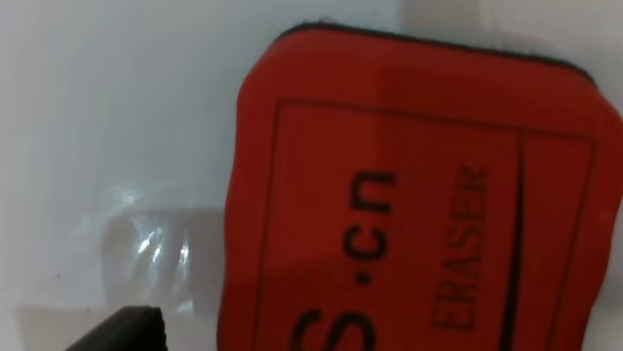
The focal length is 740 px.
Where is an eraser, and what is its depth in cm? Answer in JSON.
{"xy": [417, 254], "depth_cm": 11.2}
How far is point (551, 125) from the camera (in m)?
0.107
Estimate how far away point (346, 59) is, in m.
0.106
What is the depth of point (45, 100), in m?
0.120
